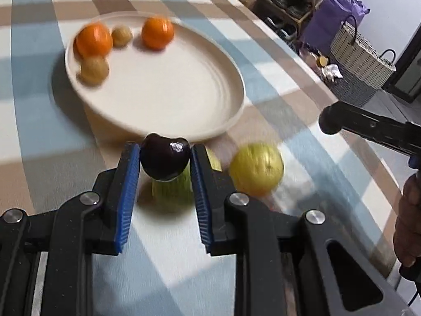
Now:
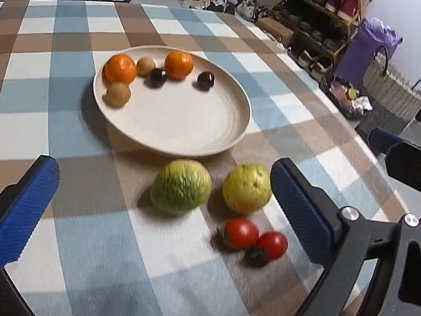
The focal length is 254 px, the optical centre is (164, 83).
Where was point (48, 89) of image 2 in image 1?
[11, 71]
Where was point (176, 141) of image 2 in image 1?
[167, 122]
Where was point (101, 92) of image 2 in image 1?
[75, 70]
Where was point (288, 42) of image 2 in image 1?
[252, 9]
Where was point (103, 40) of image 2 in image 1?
[68, 10]
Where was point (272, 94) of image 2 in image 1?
[255, 63]
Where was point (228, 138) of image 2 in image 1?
[223, 114]
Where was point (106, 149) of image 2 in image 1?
[88, 139]
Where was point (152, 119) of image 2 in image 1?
[136, 97]
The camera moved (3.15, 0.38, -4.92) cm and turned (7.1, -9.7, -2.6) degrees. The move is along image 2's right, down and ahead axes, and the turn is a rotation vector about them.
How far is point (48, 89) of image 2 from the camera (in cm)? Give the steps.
In image 1: (11, 71)
Lens distortion: too large to triangulate
Depth by eye ≈ 34.2 cm
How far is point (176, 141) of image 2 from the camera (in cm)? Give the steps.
In image 1: (167, 122)
Lens distortion: small
With the camera's turn undone = (167, 122) rotated by (-7.1, 9.7, 2.6) degrees = (209, 157)
Parallax in x = 209 - 176 = 33 px
Pixels from centre = 209 - 164 = 45 px
Depth = (focal length × move right - pixels from centre × move ahead) / parallax = (254 × 3.15 - 45 × (-4.92)) / 33 = (800.1 - (-221.4)) / 33 = 1021.5 / 33 = 31.0 cm
